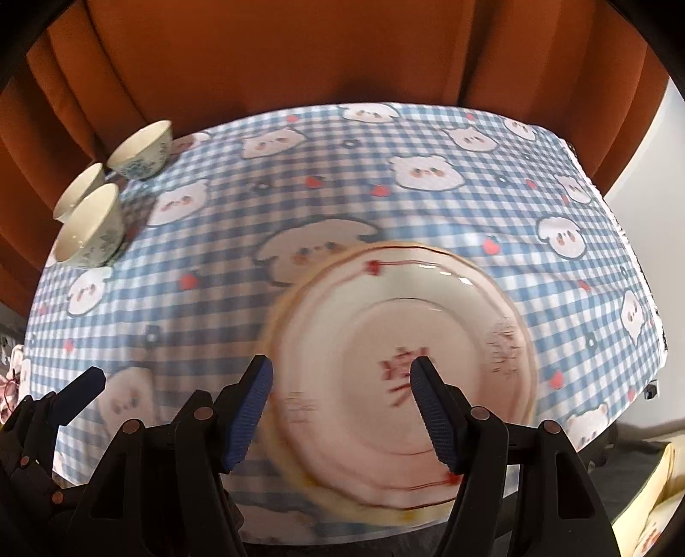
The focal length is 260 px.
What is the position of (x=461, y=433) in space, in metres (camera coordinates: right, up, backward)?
(0.037, -0.043, -0.067)

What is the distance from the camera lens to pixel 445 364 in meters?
0.176

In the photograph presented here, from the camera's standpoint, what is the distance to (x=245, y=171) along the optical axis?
1.034 feet

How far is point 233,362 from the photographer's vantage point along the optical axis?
205mm

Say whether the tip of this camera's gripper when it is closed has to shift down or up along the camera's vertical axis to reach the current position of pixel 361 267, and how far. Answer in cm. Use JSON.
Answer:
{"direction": "up", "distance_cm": 5.5}

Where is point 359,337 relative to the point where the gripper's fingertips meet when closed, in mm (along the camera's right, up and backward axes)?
(12, 6, -56)

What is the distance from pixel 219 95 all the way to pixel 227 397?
0.495 metres

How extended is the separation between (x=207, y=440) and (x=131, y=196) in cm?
44.7

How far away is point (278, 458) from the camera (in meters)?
0.137

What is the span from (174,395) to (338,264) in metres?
0.185

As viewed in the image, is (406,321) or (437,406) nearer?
(437,406)

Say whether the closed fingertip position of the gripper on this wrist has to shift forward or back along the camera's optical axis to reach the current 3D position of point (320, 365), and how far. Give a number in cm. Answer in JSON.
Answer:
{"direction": "forward", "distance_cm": 3.9}

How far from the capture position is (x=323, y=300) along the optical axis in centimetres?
17.5

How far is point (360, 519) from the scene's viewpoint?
0.381ft

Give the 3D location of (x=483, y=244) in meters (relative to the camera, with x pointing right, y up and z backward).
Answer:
(0.158, 0.055, -0.256)

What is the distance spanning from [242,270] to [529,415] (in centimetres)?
27.4

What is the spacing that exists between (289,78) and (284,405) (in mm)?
483

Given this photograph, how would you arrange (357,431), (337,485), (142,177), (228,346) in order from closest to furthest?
(337,485)
(357,431)
(228,346)
(142,177)

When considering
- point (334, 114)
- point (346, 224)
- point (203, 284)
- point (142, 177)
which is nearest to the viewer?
point (203, 284)

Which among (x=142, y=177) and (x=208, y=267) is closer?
(x=208, y=267)

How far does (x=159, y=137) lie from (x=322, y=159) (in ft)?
0.842

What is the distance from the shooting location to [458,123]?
384 mm

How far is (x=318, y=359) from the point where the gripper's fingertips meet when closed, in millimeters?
43

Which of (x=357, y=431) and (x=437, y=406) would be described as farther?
(x=357, y=431)

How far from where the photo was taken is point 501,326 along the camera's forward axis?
0.549 ft

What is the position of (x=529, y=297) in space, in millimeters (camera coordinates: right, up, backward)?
(201, -4, -229)

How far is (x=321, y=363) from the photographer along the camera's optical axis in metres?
0.170
